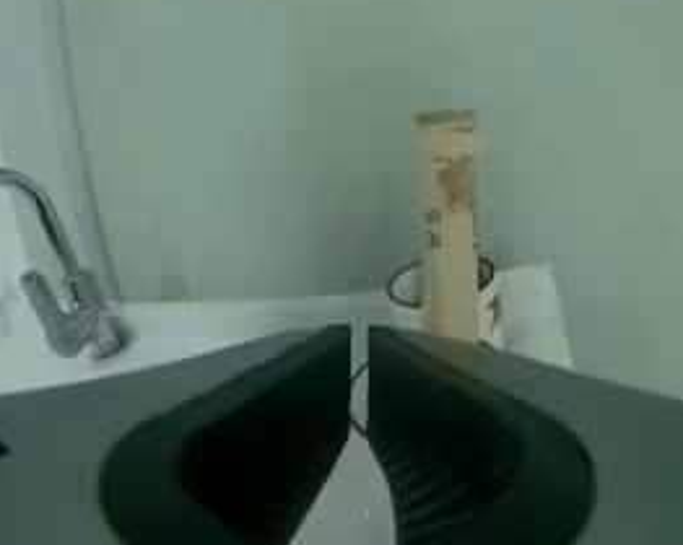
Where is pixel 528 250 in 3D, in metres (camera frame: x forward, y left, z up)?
(0.447, -0.222, 0.017)

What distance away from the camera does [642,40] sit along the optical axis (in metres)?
0.300

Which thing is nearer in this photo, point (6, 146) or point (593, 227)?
point (593, 227)

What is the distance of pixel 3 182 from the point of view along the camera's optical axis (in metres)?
0.369

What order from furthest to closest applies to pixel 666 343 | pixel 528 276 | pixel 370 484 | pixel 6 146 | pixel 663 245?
pixel 6 146 → pixel 666 343 → pixel 663 245 → pixel 528 276 → pixel 370 484

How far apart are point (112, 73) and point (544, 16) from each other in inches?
26.47

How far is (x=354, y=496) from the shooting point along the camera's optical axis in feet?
0.842

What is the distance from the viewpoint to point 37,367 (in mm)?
508

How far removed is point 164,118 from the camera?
1.816 feet

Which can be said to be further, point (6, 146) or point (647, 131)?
point (6, 146)

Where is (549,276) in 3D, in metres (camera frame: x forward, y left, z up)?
(0.314, -0.173, -0.011)

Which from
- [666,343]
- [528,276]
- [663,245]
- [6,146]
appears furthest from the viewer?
[6,146]

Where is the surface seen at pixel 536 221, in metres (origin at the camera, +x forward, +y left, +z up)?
(0.430, -0.227, 0.049)

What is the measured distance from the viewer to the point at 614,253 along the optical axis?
41.4 centimetres

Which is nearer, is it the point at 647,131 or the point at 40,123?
the point at 647,131

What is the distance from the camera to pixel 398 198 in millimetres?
475

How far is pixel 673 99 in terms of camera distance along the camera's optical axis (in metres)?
0.316

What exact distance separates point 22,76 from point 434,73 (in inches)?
28.34

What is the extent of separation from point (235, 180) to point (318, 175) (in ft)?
0.439

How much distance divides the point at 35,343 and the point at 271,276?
0.393m

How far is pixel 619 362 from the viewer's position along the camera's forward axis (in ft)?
1.529

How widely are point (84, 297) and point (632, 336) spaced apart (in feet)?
2.207

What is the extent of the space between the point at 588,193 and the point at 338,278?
33.5 cm
